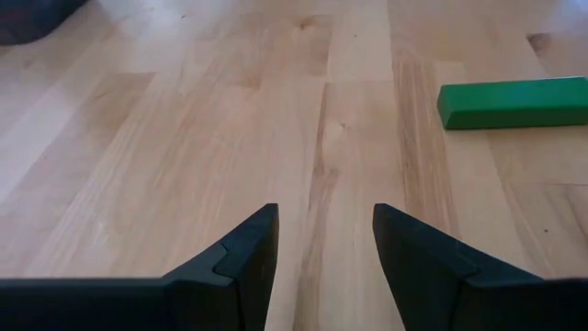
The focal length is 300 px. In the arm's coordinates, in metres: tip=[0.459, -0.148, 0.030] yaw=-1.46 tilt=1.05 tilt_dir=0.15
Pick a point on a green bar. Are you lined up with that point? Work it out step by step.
Green bar: at (544, 102)
Spot straight below the gripper: (324, 258)
Error right in the image ≈ 0.121 m
Error up in the image ≈ 0.071 m
Image right, in the arm's axes = (cos(yaw), sin(yaw)) = (cos(-1.46), sin(-1.46)) = (0.111, -0.994)
Image up, in the arm's axes = (-sin(yaw), cos(yaw)) = (0.994, 0.111)
Move = error right * image right + error up * image up = 0.121 * (0.111, -0.994) + 0.071 * (0.994, 0.111) = (0.084, -0.112) m
Target = tip + move = (0.459, -0.148) + (0.084, -0.112) = (0.543, -0.260) m
Distance to move = sqrt(0.084^2 + (-0.112)^2) = 0.140 m
Lined up (within 0.02 m)? 0.140 >= 0.02, so no
